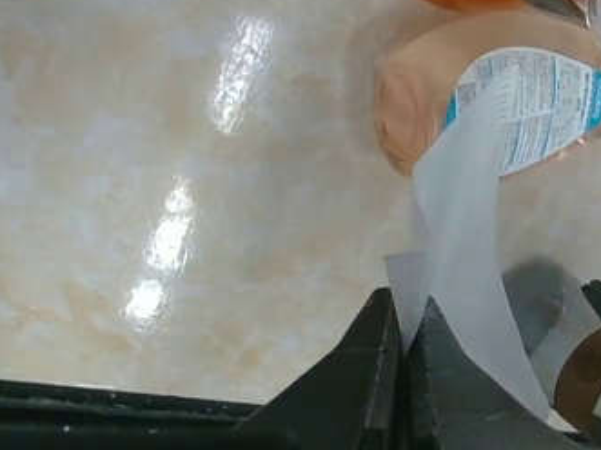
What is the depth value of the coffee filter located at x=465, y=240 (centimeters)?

15.8 centimeters

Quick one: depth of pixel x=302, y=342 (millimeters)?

409 millimeters

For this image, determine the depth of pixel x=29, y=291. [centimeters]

33.2 centimeters

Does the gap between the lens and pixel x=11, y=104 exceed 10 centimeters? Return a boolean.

True

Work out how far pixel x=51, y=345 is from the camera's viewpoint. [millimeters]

347 millimeters

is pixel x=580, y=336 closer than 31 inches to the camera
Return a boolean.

True

